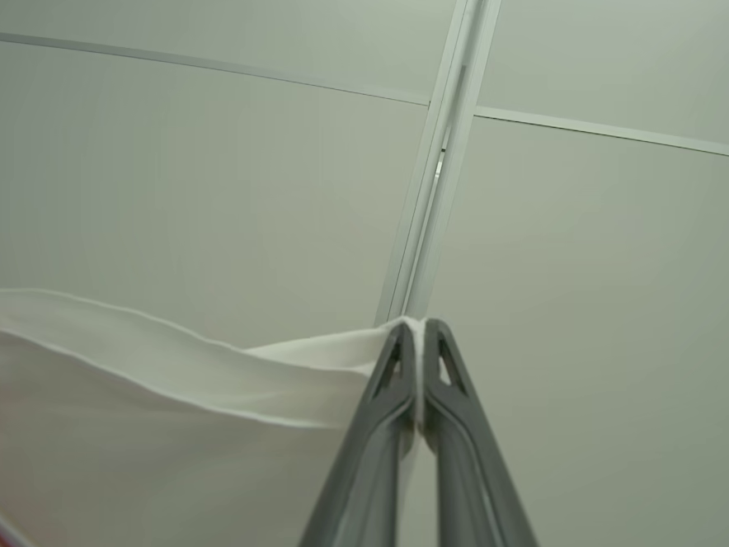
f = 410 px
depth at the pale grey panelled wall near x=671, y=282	52 cm
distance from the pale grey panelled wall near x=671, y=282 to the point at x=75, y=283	93 cm
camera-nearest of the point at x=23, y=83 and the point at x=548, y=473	the point at x=548, y=473
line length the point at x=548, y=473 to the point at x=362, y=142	56 cm
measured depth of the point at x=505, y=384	53 cm
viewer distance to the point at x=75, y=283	73 cm
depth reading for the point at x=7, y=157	82 cm
